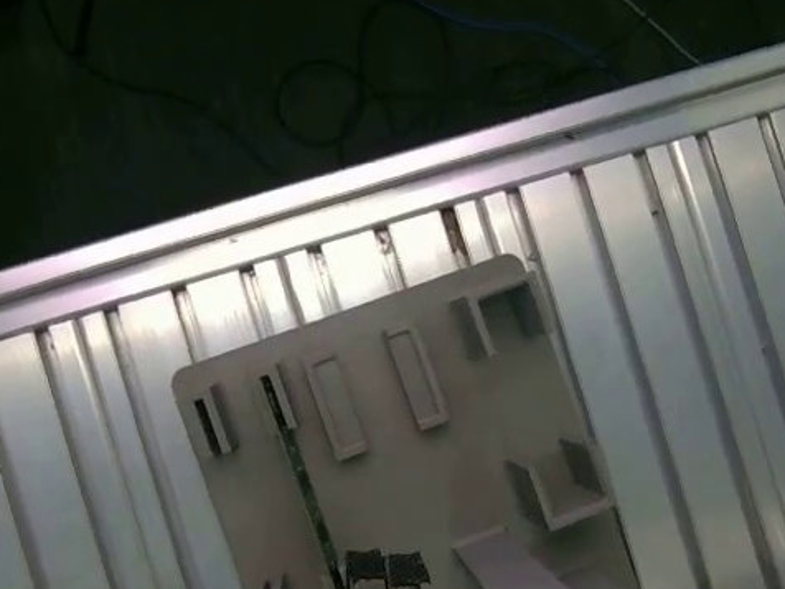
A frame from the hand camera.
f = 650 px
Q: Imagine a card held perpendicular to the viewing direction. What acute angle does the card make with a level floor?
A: ~8°
